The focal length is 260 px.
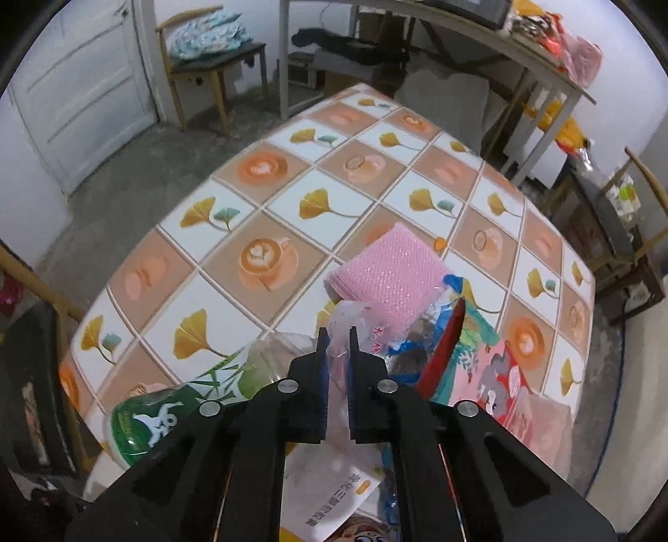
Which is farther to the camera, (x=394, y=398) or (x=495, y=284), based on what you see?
(x=495, y=284)

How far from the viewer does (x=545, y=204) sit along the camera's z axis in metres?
1.102

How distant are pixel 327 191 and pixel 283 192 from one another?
54mm

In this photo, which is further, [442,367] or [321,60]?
[321,60]

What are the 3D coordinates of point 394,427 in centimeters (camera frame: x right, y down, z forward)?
(1.6, 4.5, 6.5)

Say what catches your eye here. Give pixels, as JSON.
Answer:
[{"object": "pink mesh cloth", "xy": [388, 274]}]

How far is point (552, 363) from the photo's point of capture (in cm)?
22.1

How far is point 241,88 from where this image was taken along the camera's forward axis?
1.252 meters

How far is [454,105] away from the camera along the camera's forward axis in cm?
95.3

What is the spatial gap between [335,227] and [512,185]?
35.0cm

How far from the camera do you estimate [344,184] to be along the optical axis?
31.4cm

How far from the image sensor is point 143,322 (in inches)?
7.70

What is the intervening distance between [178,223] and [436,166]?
37.6 cm

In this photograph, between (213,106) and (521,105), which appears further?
(213,106)

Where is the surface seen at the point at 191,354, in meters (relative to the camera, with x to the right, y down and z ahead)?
(-0.134, 0.070, 0.194)

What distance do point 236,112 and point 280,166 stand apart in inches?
55.68

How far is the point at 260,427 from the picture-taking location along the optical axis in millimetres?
60

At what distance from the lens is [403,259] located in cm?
22.7
